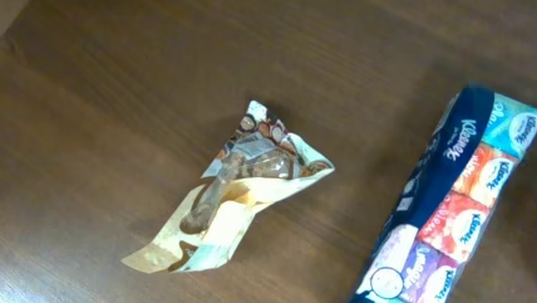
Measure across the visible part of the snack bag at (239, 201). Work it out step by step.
True size: about 16.9 cm
Opposite edges: (182, 271), (294, 134)
Size in pixels = sqrt((294 - 182)^2 + (271 - 134)^2) = 177 px
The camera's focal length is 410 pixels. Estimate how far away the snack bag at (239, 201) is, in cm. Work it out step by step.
Depth = focal length * true size / size in pixels = 410 * 16.9 / 177 = 39.1 cm
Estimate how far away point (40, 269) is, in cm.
45.0
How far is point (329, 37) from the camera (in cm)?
47.1
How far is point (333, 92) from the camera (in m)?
0.456
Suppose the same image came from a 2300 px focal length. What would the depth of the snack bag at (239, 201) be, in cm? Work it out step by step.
Depth = focal length * true size / size in pixels = 2300 * 16.9 / 177 = 219.6 cm
